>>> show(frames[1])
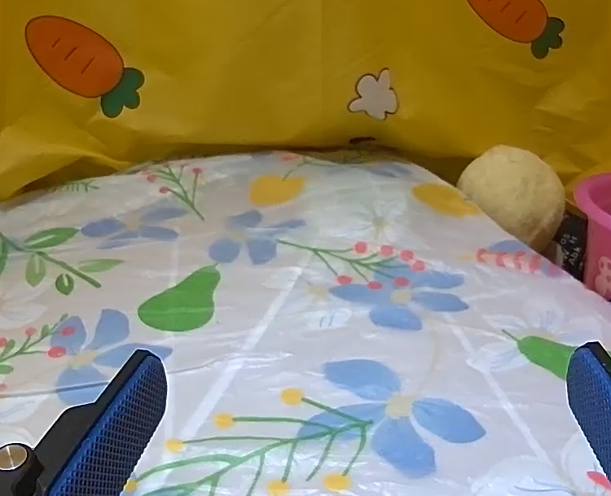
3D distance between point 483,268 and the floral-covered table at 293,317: 171 millimetres
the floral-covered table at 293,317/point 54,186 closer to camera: the floral-covered table at 293,317
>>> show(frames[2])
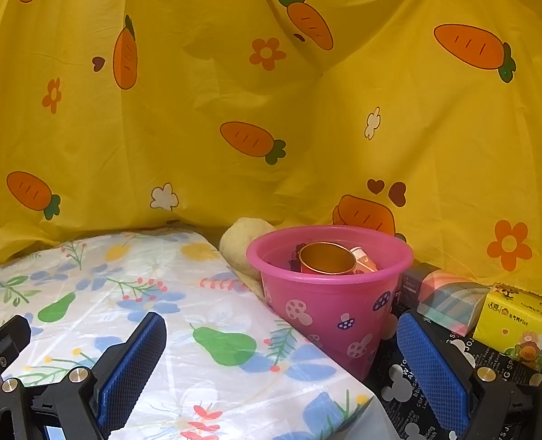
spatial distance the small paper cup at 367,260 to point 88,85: 593 millimetres
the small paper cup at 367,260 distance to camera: 385 millimetres
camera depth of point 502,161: 320 millimetres
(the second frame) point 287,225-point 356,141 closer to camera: point 356,141
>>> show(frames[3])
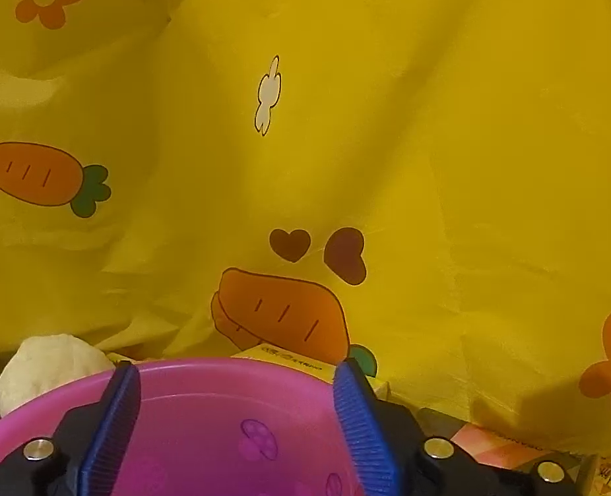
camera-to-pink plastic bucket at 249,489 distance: 287 millimetres
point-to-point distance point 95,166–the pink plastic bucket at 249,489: 395 millimetres
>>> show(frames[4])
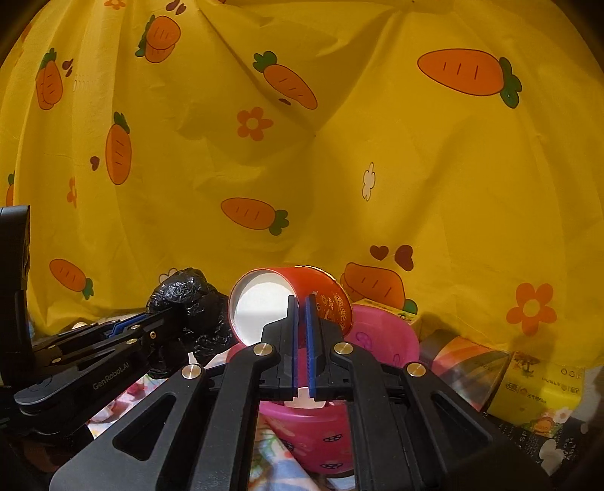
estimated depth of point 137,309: 474 millimetres
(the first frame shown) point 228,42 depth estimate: 489 millimetres
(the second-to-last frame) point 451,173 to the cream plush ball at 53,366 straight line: 391 millimetres
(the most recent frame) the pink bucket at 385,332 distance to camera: 314 millimetres
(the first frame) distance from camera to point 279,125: 560 millimetres
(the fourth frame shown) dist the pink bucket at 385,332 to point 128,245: 508 millimetres
